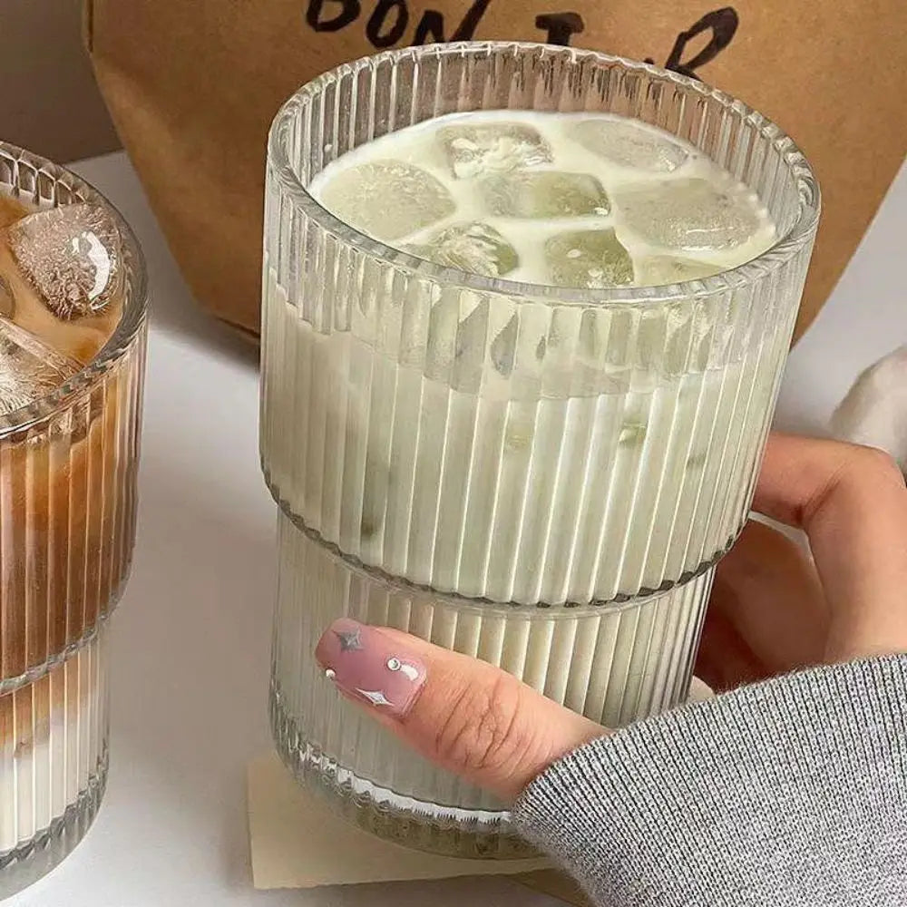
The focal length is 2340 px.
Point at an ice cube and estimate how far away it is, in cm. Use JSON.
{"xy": [688, 215], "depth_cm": 35.5}
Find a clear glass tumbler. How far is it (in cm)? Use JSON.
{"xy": [506, 429], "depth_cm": 32.9}
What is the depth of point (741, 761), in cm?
34.5
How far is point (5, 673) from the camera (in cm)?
33.8
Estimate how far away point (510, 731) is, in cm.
34.3
